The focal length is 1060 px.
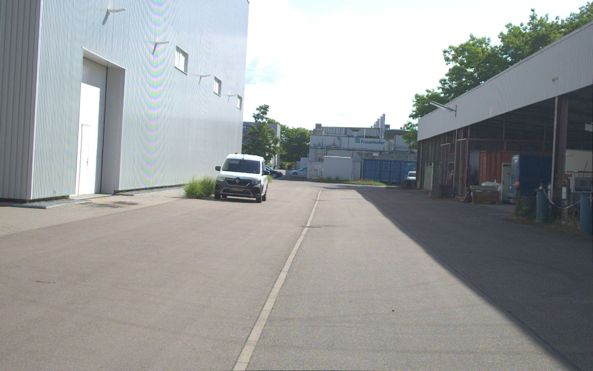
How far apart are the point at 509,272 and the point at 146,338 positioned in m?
8.46

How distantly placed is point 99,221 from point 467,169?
129ft

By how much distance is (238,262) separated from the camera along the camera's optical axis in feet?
53.2

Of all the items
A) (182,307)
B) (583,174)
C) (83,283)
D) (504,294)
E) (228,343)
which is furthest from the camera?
(583,174)

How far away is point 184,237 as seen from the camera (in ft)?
66.0

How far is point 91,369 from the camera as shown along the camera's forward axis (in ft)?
25.4

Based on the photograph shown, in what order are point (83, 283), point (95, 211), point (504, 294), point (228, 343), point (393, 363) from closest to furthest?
point (393, 363), point (228, 343), point (83, 283), point (504, 294), point (95, 211)

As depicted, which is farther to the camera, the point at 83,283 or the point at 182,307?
the point at 83,283

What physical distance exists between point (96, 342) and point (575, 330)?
15.0 feet

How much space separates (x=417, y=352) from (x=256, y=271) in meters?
6.44

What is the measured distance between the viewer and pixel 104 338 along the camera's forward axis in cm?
895

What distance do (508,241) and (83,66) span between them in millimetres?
13414

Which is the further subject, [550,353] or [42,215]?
[42,215]

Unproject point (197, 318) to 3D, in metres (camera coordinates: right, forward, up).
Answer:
(-0.96, 10.50, -1.34)

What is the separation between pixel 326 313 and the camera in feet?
37.2

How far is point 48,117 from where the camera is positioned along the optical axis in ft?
87.2

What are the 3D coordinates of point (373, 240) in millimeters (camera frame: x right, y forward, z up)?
(1699, 22763, -1243)

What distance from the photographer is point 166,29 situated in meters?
43.0

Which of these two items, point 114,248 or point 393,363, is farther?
point 114,248

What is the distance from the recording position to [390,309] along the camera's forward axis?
38.2 ft

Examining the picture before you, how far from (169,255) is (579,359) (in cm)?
891

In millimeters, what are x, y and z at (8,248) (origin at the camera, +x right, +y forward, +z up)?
(-4221, 15598, -971)

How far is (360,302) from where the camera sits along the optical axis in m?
12.2
